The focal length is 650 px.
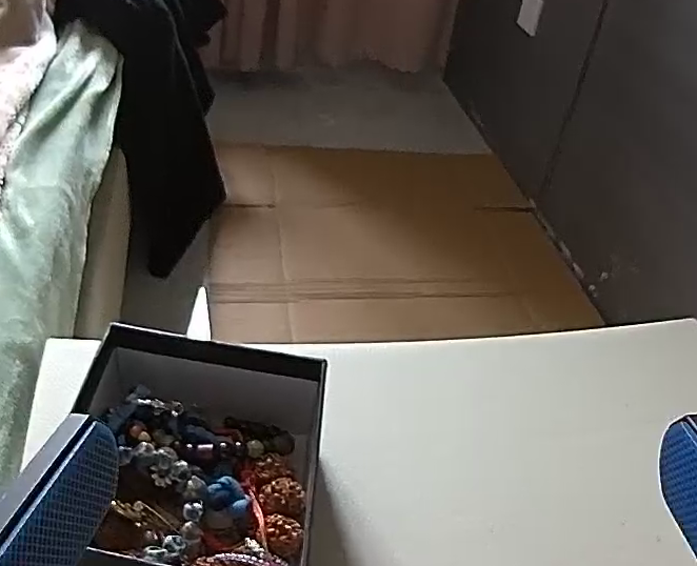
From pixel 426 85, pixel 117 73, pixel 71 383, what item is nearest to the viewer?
pixel 71 383

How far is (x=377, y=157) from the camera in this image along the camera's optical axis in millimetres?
1464

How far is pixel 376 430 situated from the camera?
0.34m

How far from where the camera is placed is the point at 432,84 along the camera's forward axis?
71.91 inches

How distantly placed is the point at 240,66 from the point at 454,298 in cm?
89.5

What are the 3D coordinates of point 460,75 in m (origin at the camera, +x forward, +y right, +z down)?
(1.729, 0.312, -0.579)

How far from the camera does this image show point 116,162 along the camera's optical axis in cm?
83.4

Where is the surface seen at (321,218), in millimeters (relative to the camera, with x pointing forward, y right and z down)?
(1257, -52, -125)

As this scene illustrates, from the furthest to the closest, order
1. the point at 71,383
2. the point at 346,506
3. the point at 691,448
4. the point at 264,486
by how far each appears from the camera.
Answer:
the point at 71,383, the point at 346,506, the point at 264,486, the point at 691,448

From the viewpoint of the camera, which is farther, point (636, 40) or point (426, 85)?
point (426, 85)

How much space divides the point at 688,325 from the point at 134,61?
2.382ft

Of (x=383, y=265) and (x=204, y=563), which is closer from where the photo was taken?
(x=204, y=563)

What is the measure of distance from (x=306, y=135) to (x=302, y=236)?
0.39 meters

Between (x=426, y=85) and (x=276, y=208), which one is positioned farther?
(x=426, y=85)

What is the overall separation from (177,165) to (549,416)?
815 millimetres

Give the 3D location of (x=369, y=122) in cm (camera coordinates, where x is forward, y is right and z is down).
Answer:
(159.0, 5.0, -40.1)

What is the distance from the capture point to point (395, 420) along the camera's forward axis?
1.150ft

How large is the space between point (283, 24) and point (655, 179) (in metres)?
1.03

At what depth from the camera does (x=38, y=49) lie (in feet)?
1.97

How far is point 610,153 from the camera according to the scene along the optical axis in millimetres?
1081

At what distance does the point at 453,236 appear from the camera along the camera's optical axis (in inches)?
49.69

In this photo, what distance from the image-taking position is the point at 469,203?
136.1cm

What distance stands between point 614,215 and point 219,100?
100.2cm
